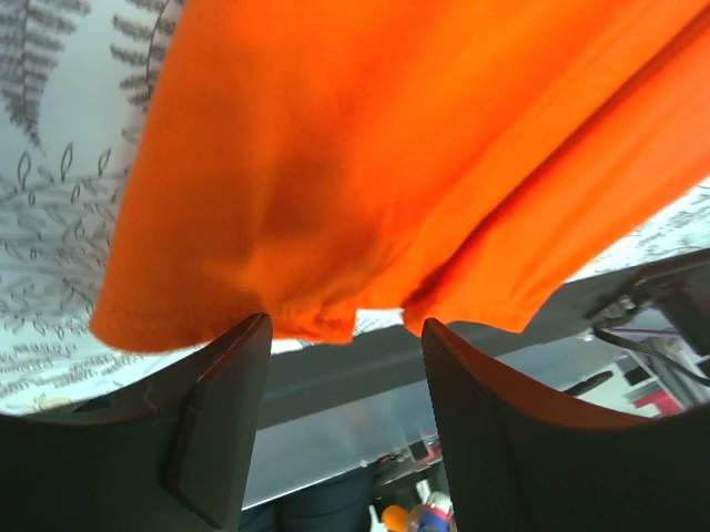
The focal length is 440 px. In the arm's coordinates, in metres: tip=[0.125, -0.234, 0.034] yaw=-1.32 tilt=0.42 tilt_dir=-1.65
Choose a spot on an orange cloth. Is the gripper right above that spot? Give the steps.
Orange cloth: pixel (427, 157)
Where the gripper would land: (327, 289)
Gap right in the picture: about 0.034 m
Gap up in the picture: about 0.046 m
Picture right, in the arm's axes = (cos(yaw), sin(yaw)) = (cos(-1.32), sin(-1.32)) = (0.248, -0.969)
Picture up, in the arm's axes = (-sin(yaw), cos(yaw)) = (0.969, 0.248)
Move = gap right * picture right + gap up * picture up = 0.034 * (0.248, -0.969) + 0.046 * (0.969, 0.248) = (0.053, -0.022) m
Goal = tip + move = (0.125, -0.234) + (0.053, -0.022) = (0.178, -0.256) m
Length of the move = sqrt(0.053^2 + (-0.022)^2) = 0.057 m
Lined up (within 0.02 m)? 0.057 >= 0.02, so no
